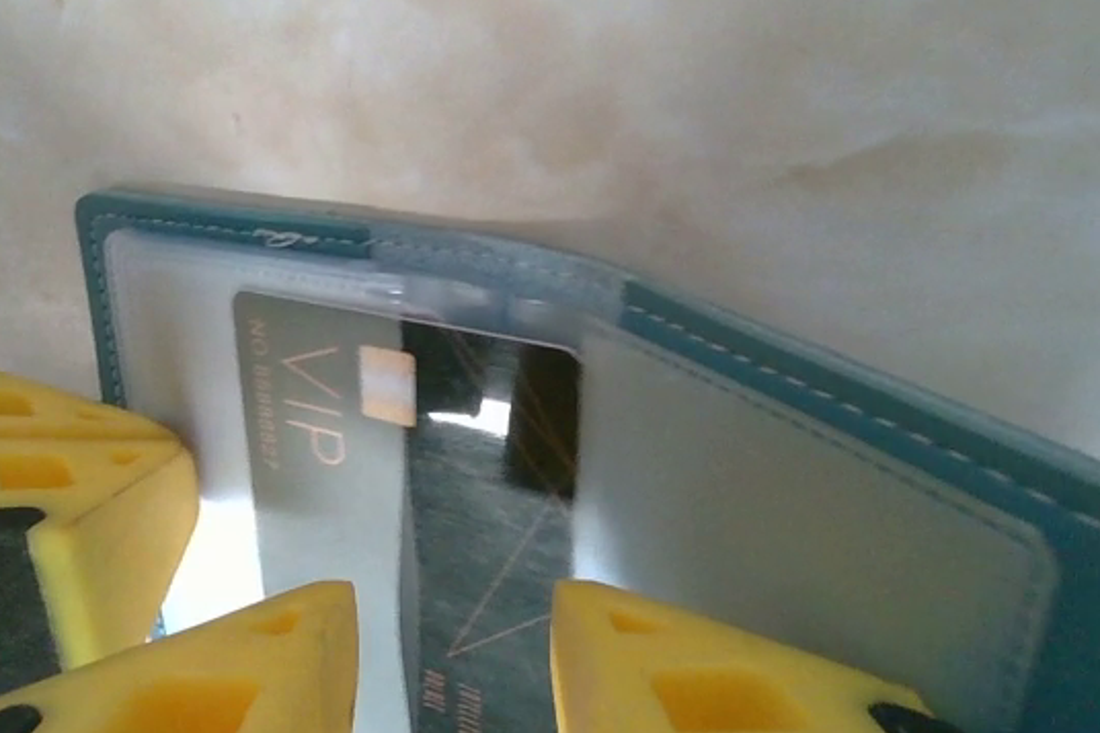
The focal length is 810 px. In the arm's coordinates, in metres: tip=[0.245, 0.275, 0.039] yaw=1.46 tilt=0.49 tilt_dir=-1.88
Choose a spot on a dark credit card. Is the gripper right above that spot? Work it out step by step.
Dark credit card: pixel (491, 532)
Where the gripper would land: (516, 535)
Offset right in the image ~ -0.003 m
Offset up in the image ~ -0.001 m
Image right, in the arm's axes = (cos(yaw), sin(yaw)) = (cos(1.46), sin(1.46)) = (0.111, 0.994)
Image up, in the arm's axes = (-sin(yaw), cos(yaw)) = (-0.994, 0.111)
Move = offset right * image right + offset up * image up = -0.003 * (0.111, 0.994) + (-0.001) * (-0.994, 0.111) = (0.001, -0.003) m
Goal = tip + move = (0.245, 0.275) + (0.001, -0.003) = (0.246, 0.272) m
Length of the move = sqrt(0.001**2 + (-0.003)**2) = 0.003 m
Lined up (within 0.02 m)? 0.003 < 0.02, so yes
